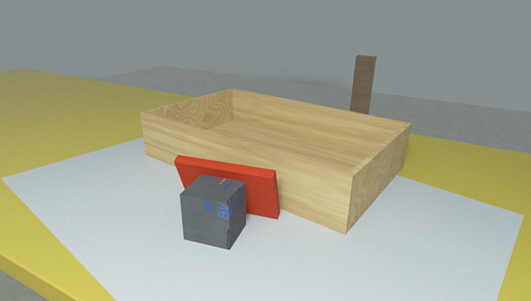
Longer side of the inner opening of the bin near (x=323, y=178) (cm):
35.5
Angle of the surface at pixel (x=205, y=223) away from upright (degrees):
0
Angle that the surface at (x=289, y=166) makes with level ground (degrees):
90
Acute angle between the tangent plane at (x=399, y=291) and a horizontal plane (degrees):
0
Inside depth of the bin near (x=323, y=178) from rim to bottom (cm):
6.9
